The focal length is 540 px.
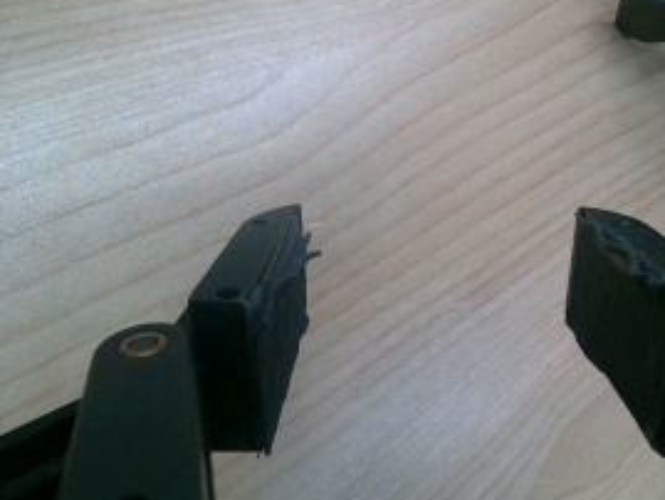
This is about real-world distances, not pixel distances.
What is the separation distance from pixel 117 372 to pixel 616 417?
147mm

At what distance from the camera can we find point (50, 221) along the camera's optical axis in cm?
10.9

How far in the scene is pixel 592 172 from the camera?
0.525 ft

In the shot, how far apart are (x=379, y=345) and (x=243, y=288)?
0.064 m

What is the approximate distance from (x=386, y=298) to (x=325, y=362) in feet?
0.071

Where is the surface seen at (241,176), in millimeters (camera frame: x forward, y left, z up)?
(122, 20, 16)

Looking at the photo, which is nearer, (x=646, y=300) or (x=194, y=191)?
(x=646, y=300)

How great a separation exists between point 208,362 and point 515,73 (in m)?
0.125

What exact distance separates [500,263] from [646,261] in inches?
2.73

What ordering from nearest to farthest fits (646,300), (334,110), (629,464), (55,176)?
(646,300), (55,176), (334,110), (629,464)

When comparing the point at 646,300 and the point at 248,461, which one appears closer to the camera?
the point at 646,300

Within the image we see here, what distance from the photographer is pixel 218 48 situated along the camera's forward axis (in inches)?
4.82

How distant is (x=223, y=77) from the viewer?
12.2 centimetres

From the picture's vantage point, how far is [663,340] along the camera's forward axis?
69 mm

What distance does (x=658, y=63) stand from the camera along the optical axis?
0.576 feet

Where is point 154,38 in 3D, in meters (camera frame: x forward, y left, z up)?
(0.118, 0.038, 0.046)

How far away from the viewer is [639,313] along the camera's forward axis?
0.246ft

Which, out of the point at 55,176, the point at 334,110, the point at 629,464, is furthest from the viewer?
the point at 629,464

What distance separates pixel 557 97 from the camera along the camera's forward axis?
0.158 m

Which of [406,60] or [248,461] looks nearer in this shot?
[248,461]

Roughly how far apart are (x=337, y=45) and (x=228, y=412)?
0.093m

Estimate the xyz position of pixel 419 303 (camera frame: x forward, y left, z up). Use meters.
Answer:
(0.135, -0.022, -0.013)

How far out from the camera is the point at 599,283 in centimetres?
8.6
